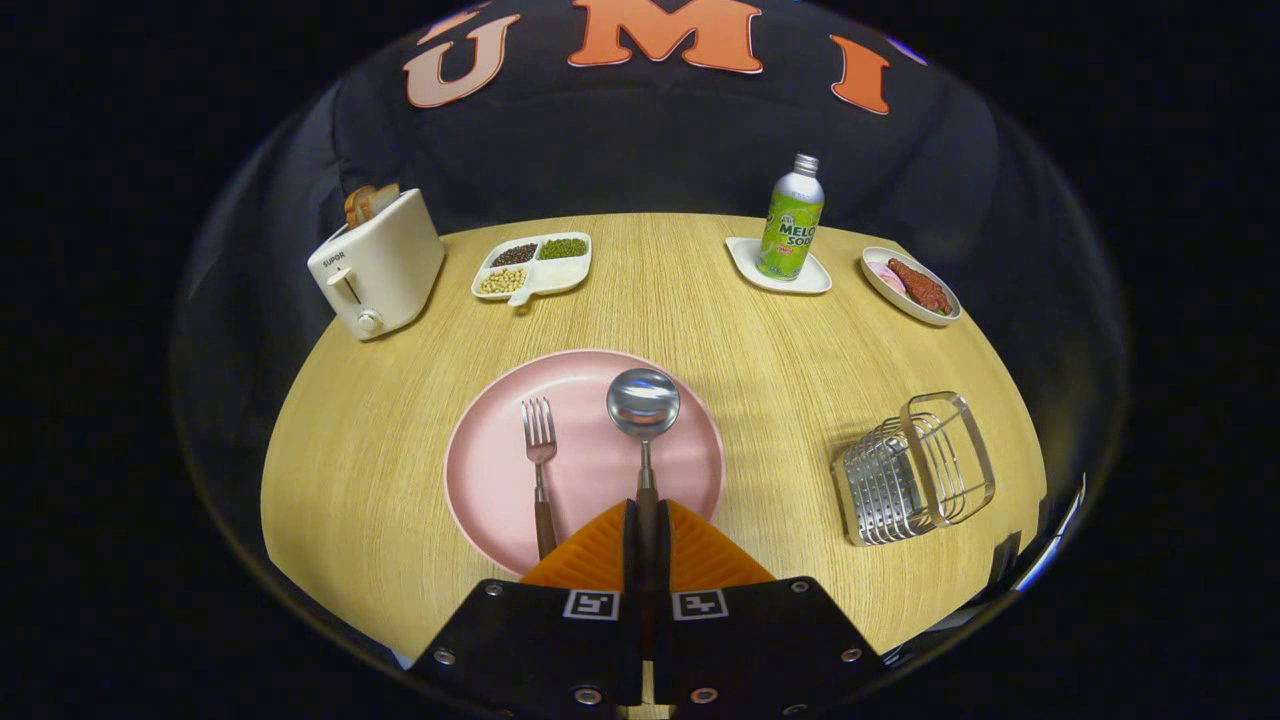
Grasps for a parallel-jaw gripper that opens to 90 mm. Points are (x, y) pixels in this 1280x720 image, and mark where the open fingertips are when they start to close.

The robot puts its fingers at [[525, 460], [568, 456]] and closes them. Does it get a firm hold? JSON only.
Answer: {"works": false, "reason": "slips"}

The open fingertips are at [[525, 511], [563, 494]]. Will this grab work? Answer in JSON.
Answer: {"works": true}

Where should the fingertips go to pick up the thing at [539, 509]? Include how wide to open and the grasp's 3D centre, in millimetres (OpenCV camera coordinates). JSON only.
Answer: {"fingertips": [[522, 504], [567, 498]], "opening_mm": 31, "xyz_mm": [-68, 96, 192]}

